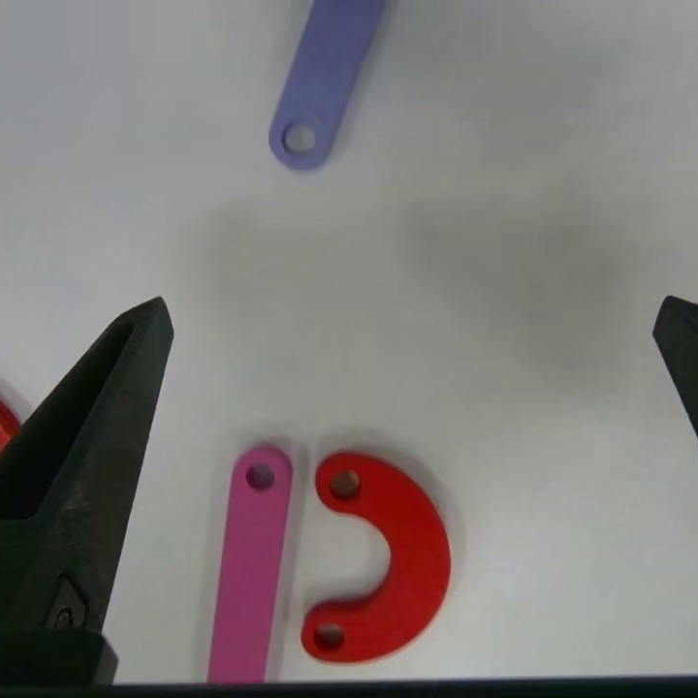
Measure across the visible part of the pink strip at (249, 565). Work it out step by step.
True span ≈ 1.9 cm
Endpoints: (221, 562), (279, 569)
Apparent span = sqrt((279 - 221)^2 + (569 - 562)^2) = 58 px
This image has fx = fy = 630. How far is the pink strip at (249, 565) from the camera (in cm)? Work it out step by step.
Distance from the camera = focal length * true span / apparent span = 630 * 1.9 / 58 = 20.6 cm
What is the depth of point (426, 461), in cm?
19.7
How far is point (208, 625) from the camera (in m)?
0.206
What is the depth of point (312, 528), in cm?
20.1
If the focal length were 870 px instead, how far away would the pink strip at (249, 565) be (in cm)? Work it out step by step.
Distance from the camera = focal length * true span / apparent span = 870 * 1.9 / 58 = 28.5 cm
